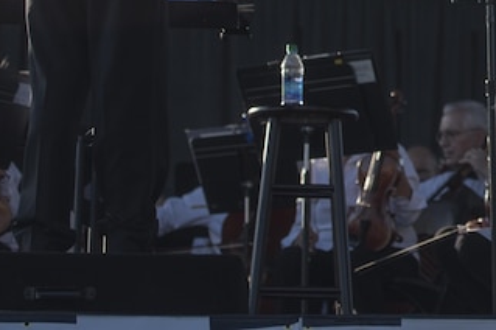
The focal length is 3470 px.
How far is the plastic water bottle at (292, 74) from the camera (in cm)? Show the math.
Edge pixels: (292, 43), (292, 105)
Actual span ≈ 18.8 cm
Apparent span = 105 - 43 = 62 px
Depth = focal length * actual span / apparent span = 3470 * 18.8 / 62 = 1052.2 cm
